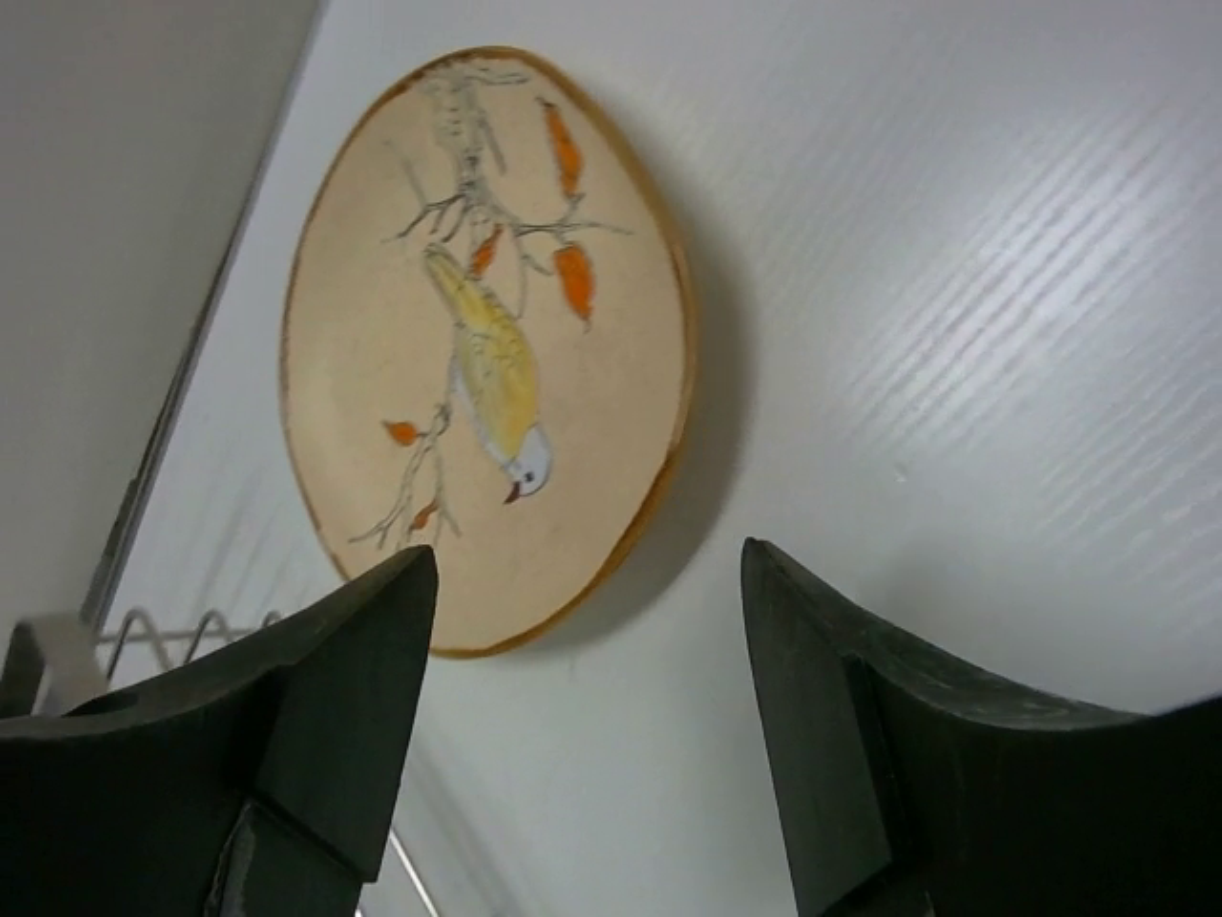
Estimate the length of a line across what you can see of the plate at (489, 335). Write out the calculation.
True size ≈ 19.2 cm
Edge pixels: (487, 48), (487, 652)
Size in pixels = 652 - 48 = 604 px
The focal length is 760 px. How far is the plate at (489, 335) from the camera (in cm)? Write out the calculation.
Depth = focal length * true size / size in pixels = 760 * 19.2 / 604 = 24.2 cm
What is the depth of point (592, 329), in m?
0.230
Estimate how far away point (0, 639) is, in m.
0.541
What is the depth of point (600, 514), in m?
0.226
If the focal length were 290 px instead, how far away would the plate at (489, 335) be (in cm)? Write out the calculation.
Depth = focal length * true size / size in pixels = 290 * 19.2 / 604 = 9.2 cm
